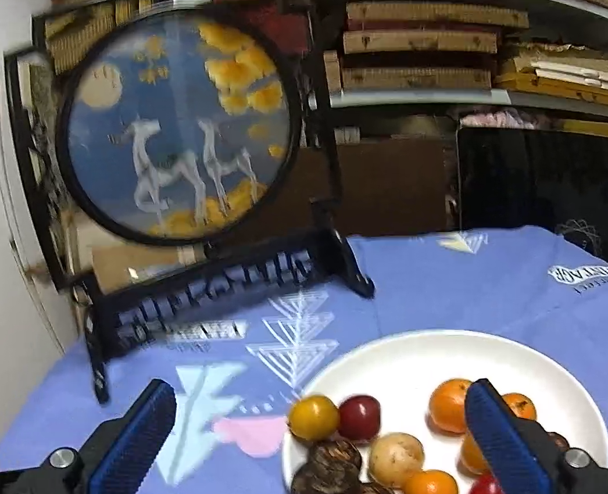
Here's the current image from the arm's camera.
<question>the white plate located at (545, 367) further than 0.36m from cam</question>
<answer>no</answer>
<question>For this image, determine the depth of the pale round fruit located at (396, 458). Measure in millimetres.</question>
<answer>The camera is 201mm from the pale round fruit located at (396, 458).</answer>
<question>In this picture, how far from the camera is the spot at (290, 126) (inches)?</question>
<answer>It's roughly 17.7in from the lens.</answer>
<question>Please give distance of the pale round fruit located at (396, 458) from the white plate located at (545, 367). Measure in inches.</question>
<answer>Straight line: 6.8in.</answer>
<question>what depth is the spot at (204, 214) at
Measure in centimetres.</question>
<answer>About 43.0cm from the camera.</answer>
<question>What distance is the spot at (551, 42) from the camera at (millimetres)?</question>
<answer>It's roughly 1081mm from the lens.</answer>
